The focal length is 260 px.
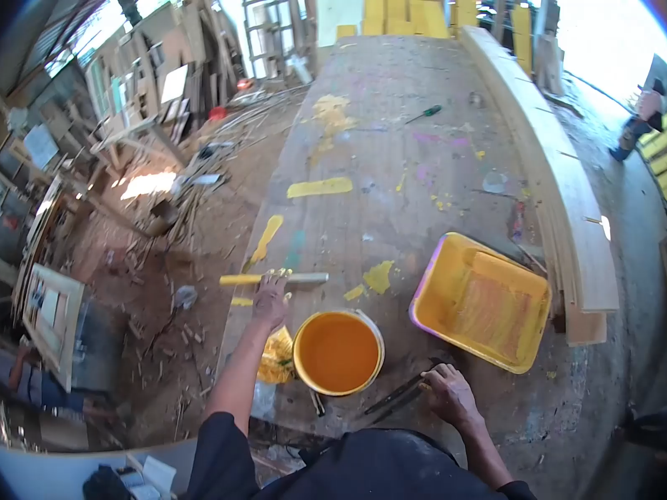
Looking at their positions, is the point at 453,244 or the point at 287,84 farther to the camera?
the point at 287,84

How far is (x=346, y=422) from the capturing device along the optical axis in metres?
0.561

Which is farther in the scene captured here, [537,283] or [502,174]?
[502,174]

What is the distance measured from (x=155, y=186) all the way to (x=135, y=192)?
50.2cm

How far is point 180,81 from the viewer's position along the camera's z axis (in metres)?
2.340

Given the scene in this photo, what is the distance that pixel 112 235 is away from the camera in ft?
7.340

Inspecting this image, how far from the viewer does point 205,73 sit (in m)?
2.428

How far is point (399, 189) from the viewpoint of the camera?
0.825 metres

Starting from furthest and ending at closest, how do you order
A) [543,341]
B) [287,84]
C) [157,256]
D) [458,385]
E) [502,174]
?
[287,84] → [157,256] → [502,174] → [543,341] → [458,385]

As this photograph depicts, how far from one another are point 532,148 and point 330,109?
89.6 cm

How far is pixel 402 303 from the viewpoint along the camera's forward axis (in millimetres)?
677

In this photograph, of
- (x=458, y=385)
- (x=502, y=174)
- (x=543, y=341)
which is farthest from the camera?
(x=502, y=174)

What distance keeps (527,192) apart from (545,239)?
8.35 inches

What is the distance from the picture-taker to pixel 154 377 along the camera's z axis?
145.9 centimetres

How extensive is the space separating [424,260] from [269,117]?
2312 mm

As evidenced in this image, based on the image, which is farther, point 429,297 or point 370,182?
point 370,182

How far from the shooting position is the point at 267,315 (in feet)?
1.816

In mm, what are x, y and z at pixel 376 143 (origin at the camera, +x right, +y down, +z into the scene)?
(168, -426, 949)

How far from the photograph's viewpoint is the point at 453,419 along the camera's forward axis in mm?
364

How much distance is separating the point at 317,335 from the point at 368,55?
1619 millimetres

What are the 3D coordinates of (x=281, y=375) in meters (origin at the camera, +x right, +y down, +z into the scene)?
(-0.141, 0.336, 0.623)

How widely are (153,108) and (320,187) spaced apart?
362.5 cm

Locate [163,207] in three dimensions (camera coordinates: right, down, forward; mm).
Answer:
(-1675, -433, 2105)
